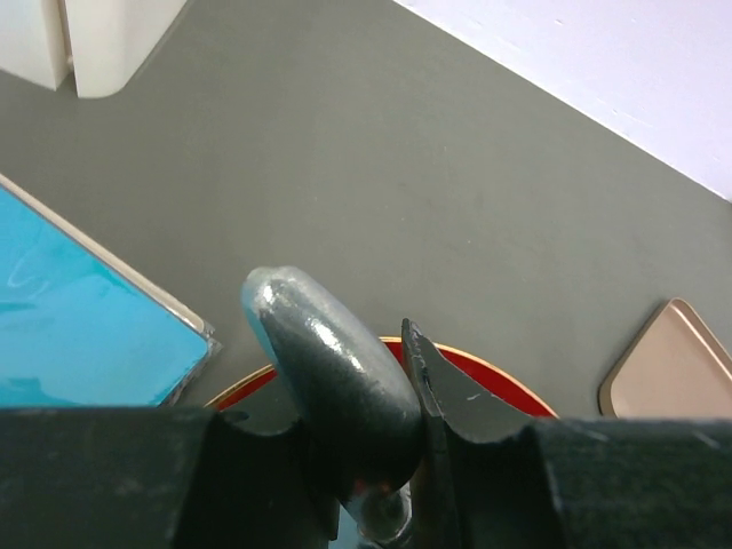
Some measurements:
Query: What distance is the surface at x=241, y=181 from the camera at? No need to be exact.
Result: Close to 0.28 m.
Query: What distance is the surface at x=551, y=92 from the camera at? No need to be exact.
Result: Close to 0.51 m.
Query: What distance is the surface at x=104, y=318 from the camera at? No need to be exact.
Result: Close to 0.20 m.
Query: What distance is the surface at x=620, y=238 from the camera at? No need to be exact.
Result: Close to 0.44 m.
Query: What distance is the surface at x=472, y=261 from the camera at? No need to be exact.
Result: Close to 0.33 m.
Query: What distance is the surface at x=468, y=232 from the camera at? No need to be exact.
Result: Close to 0.35 m.
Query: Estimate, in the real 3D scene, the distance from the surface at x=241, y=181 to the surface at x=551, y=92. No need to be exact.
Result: Close to 0.40 m.
